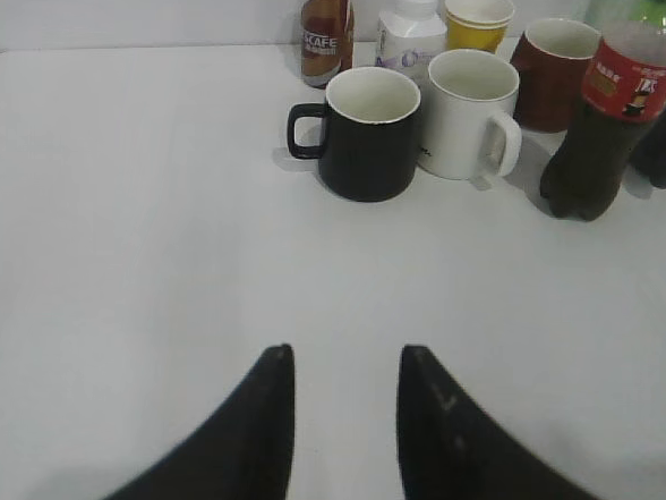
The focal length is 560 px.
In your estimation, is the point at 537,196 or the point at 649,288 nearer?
the point at 649,288

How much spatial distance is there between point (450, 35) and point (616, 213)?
243 millimetres

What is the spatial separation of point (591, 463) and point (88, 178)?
1.475ft

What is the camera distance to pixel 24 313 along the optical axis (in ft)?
1.32

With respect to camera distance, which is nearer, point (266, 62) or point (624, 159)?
point (624, 159)

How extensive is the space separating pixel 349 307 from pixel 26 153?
1.118ft

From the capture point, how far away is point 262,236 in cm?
46.0

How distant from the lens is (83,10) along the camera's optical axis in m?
0.61

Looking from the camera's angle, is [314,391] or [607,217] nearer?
[314,391]

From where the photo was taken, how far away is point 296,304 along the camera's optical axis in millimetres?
416

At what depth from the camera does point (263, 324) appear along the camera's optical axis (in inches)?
15.85

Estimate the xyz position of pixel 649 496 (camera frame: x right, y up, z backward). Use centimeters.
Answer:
(18.6, -14.4, -33.4)

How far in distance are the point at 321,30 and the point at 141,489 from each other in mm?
551

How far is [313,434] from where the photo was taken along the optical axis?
1.151 ft

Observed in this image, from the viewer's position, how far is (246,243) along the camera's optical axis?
45.5 cm

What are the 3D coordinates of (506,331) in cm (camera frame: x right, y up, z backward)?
(12.6, -5.9, -40.7)

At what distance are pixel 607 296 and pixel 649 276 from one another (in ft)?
0.15

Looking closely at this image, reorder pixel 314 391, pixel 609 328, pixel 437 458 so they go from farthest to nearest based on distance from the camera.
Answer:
pixel 609 328, pixel 314 391, pixel 437 458

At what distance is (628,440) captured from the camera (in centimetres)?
35.6

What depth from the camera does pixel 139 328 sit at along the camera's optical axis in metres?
0.40

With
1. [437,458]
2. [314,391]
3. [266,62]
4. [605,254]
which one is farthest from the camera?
[266,62]

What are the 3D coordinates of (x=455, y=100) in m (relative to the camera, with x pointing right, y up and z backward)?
(0.103, 0.126, -0.468)

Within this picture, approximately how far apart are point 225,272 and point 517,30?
513 mm
